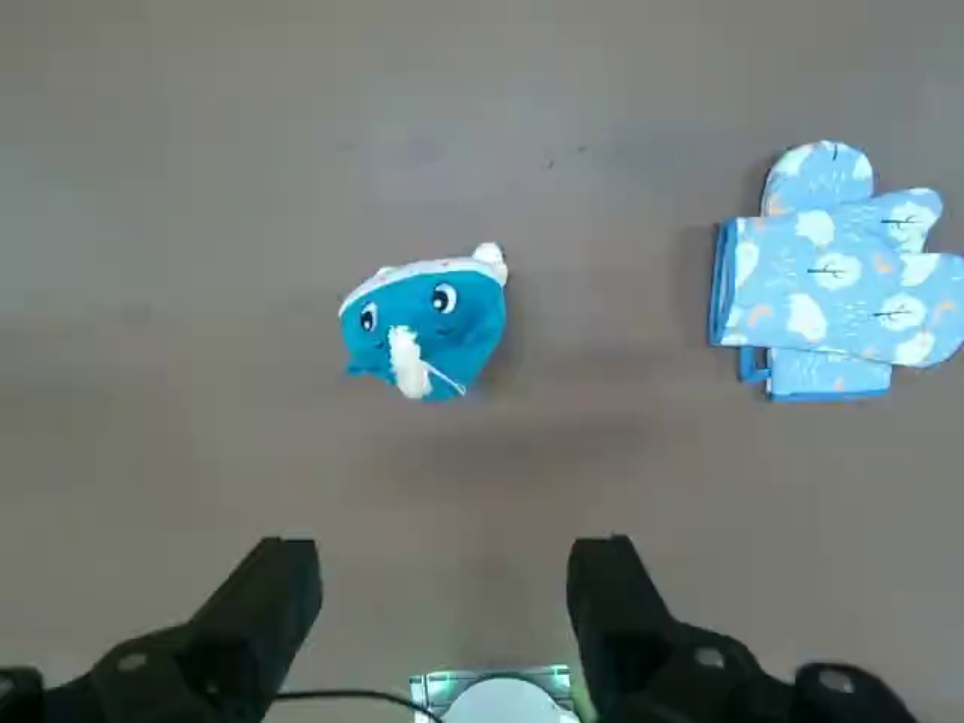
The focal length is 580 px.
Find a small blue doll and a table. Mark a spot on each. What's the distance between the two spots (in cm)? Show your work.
Small blue doll: pixel (425, 326), depth ≈ 43.7 cm
Table: pixel (181, 181), depth ≈ 59.4 cm
Offset in the image plane ≈ 31.2 cm
Depth offset = 59.4 − 43.7 = 15.7 cm
Distance = √(offset in the image plane² + depth offset²) = √(31.2² + 15.7²) = 34.9 cm
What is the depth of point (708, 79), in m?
0.57
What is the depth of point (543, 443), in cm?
65.1
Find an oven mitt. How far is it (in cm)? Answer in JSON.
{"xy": [836, 271], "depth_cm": 56.8}
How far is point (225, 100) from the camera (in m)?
0.58
